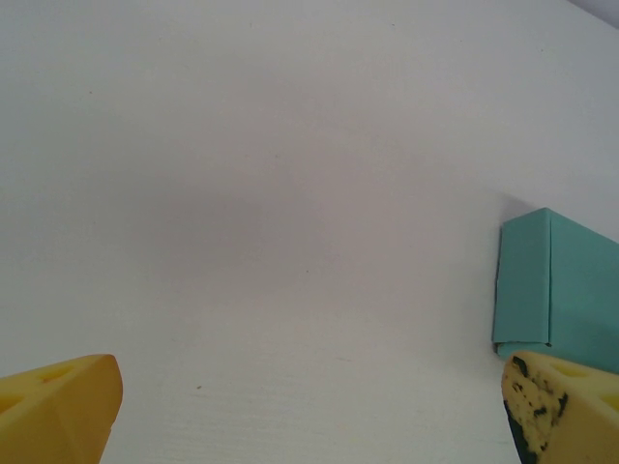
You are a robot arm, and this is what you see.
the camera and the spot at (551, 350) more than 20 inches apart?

No.

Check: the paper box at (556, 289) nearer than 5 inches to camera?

No.

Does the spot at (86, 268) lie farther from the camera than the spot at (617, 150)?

No.

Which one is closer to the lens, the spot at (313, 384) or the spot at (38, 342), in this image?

spot at (38, 342)

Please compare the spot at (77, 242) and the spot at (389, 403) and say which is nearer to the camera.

spot at (77, 242)

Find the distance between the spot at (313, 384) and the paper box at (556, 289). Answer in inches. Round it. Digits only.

7

